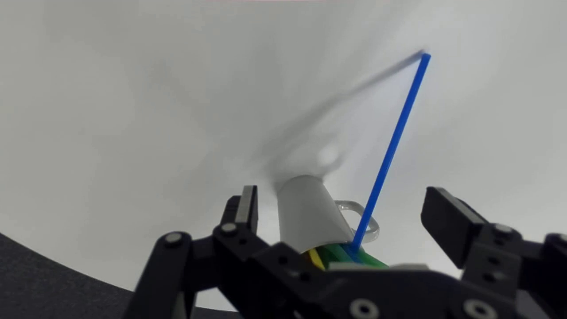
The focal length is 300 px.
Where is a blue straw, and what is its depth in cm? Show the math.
Pixel: (426, 56)
Opposite edges: (353, 251), (427, 53)
Size in pixels = √((427 - 353)² + (251 - 53)²) = 211 px
Real size ≈ 20.4 cm
Depth = focal length · real size / size in pixels = 300 · 20.4 / 211 = 29.0 cm
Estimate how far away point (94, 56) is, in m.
0.245
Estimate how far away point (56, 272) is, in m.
1.617
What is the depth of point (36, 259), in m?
1.526
